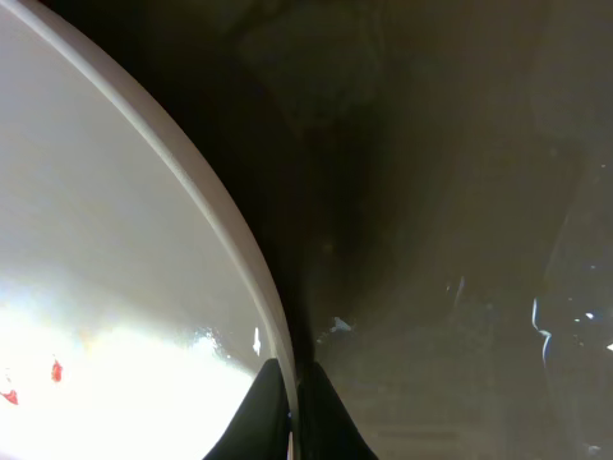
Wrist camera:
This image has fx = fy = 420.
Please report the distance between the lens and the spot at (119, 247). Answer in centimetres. approximately 10.6 cm
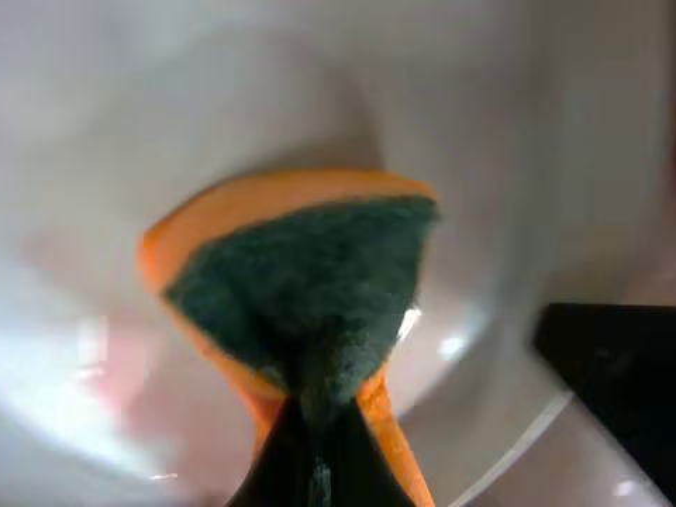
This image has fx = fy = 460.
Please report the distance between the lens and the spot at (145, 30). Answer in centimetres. approximately 8.0 cm
